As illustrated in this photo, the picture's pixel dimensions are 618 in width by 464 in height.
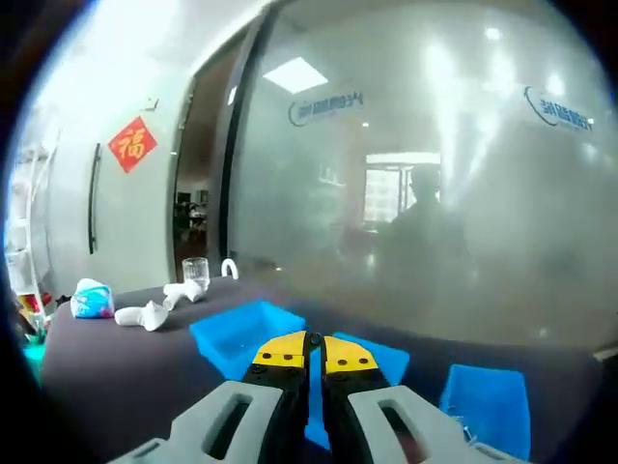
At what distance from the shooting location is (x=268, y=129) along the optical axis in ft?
1.892

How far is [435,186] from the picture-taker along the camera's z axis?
338 millimetres

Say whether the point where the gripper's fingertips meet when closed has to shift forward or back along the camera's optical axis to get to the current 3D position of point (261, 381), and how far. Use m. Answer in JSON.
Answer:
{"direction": "back", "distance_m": 0.070}

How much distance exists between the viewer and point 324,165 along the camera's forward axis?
0.473m

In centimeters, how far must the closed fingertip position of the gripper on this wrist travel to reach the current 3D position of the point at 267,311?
27.3

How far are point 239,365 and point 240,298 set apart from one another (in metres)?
0.306

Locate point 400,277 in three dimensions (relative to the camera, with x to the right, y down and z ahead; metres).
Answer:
(0.166, 0.082, 0.394)

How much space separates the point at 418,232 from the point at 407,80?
0.349 m

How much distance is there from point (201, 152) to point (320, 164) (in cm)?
94.9

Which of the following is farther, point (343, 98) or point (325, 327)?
point (343, 98)

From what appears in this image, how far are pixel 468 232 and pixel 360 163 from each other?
267 mm

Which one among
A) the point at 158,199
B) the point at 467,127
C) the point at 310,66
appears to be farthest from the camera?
the point at 158,199

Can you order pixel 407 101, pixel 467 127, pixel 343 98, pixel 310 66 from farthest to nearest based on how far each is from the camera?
1. pixel 310 66
2. pixel 343 98
3. pixel 407 101
4. pixel 467 127

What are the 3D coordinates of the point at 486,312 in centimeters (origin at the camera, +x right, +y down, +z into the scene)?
(33.3, 14.9, 28.8)

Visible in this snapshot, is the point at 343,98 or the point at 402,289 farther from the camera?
the point at 343,98

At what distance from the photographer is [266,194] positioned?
59.7 cm

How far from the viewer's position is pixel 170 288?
0.418 metres

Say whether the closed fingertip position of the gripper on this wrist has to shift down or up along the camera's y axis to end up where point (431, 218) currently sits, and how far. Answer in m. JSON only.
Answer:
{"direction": "up", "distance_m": 0.092}

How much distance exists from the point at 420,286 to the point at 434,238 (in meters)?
0.101

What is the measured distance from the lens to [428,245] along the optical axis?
358 mm

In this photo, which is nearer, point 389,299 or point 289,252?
point 389,299

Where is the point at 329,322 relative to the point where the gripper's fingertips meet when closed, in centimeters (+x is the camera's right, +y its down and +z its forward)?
(1.0, 12.7, 29.0)

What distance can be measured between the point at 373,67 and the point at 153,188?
1.550m

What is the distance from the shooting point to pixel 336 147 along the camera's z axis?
45.1 centimetres

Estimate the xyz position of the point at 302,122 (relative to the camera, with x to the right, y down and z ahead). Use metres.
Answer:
(-0.047, -0.320, 0.501)

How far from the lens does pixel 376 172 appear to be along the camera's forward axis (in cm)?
40.5

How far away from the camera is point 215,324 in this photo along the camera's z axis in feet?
0.947
